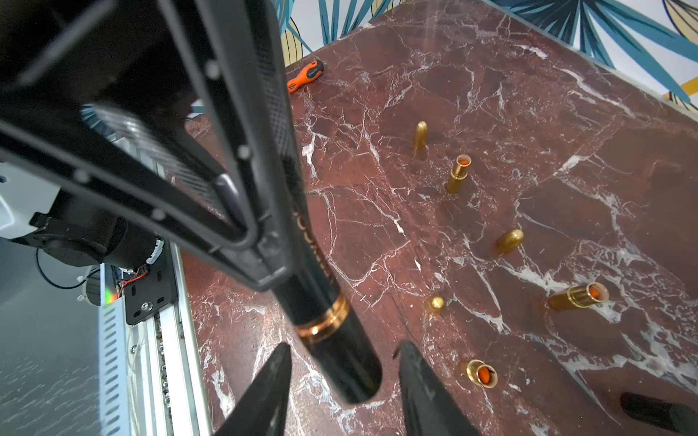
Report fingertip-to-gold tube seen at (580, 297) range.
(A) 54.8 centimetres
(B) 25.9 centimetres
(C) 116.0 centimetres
B
